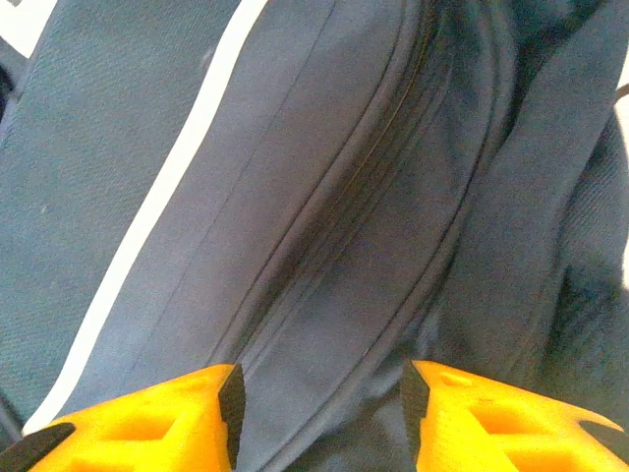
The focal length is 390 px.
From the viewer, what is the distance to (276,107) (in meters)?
0.116

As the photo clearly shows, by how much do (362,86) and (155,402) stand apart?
90 millimetres

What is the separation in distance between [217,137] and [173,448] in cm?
9.6

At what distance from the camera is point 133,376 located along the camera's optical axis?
0.472 ft

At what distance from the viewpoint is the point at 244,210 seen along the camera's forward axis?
0.122 m

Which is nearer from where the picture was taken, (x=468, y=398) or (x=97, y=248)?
(x=468, y=398)

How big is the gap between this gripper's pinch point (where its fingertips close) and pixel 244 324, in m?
0.039

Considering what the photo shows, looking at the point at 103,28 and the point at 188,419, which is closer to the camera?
the point at 188,419

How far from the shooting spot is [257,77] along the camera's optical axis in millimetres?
119

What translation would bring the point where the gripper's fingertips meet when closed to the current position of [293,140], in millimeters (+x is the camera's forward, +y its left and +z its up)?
(21, 8, 64)

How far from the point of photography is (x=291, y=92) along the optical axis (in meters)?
0.114

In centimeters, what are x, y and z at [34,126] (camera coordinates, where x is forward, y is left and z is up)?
(16.8, 12.2, 5.0)

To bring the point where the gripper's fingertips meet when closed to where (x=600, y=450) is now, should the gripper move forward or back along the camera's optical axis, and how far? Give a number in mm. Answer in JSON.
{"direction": "back", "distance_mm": 38}

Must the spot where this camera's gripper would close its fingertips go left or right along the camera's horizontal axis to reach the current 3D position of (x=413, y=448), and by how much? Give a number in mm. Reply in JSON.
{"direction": "right", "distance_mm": 21}

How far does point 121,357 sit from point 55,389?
1.89 inches

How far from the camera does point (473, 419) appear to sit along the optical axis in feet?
0.210

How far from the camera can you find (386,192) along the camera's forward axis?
114mm

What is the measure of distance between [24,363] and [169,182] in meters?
0.116

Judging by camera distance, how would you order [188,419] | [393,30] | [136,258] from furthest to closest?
1. [136,258]
2. [393,30]
3. [188,419]

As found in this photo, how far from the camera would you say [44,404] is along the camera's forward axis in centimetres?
17.1

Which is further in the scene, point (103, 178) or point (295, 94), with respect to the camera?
point (103, 178)

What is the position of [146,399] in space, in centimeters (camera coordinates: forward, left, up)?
(7.3, 3.1, -3.0)

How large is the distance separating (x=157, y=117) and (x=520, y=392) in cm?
13.9

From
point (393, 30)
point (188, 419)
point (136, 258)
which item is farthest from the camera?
point (136, 258)

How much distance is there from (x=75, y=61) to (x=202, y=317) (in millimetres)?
122

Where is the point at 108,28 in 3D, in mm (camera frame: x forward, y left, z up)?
(152, 81, 84)

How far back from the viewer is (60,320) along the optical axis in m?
0.164
